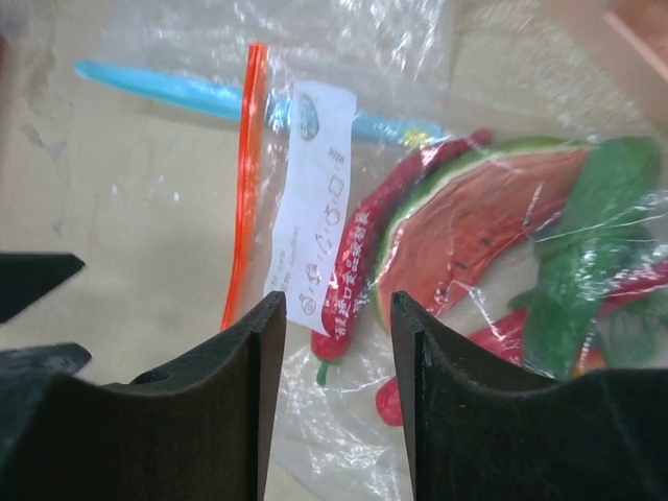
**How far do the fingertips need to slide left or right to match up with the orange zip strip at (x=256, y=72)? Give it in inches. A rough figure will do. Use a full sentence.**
Measured sideways from the fingers, the position of the orange zip strip at (x=256, y=72) is 2 in to the left.

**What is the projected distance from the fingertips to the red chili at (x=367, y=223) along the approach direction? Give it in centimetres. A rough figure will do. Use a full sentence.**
Ignoring sideways offset, the red chili at (x=367, y=223) is ahead of the fingertips along the tool axis by 7 cm.

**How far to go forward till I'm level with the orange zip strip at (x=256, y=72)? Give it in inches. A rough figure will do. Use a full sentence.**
The gripper's remaining advance to be level with the orange zip strip at (x=256, y=72) is 6 in.

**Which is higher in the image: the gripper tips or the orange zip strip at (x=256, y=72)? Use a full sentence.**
In the image, the orange zip strip at (x=256, y=72) appears higher than the gripper tips.

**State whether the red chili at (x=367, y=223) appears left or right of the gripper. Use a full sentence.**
The red chili at (x=367, y=223) is positioned to the gripper's right.

